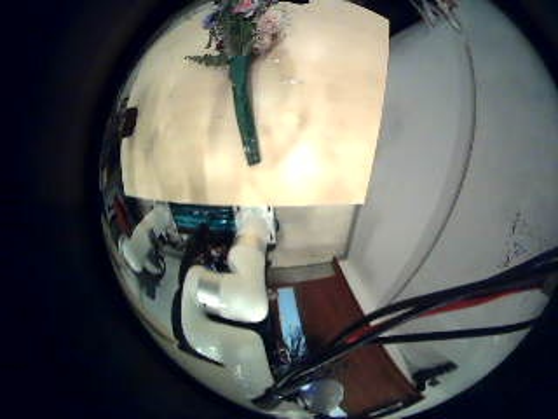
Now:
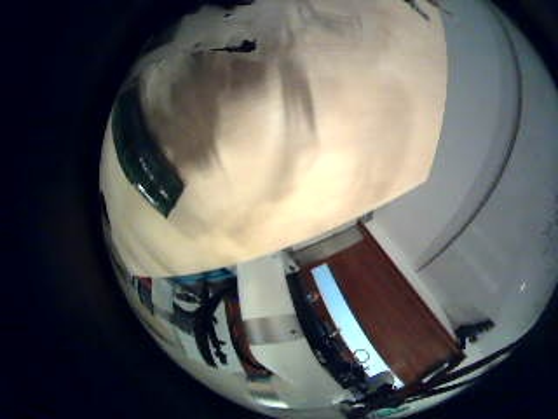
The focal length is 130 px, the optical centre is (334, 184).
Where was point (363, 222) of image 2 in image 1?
[338, 260]
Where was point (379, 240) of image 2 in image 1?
[349, 280]
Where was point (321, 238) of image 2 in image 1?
[295, 264]
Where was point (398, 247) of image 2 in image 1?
[365, 289]
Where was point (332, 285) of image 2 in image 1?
[293, 309]
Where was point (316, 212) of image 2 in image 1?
[299, 192]
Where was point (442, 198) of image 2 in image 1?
[403, 241]
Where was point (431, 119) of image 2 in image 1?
[361, 168]
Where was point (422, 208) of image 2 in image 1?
[388, 250]
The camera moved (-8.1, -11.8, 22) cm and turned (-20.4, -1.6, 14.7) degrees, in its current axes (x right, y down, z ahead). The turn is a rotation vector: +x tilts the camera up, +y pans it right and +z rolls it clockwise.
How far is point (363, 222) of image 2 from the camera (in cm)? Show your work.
In image 1: (338, 260)
Lens distortion: too large to triangulate
Depth by eye ≈ 152.8 cm
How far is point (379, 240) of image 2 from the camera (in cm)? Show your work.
In image 1: (349, 280)
Lens distortion: too large to triangulate
Depth by eye ≈ 133.2 cm
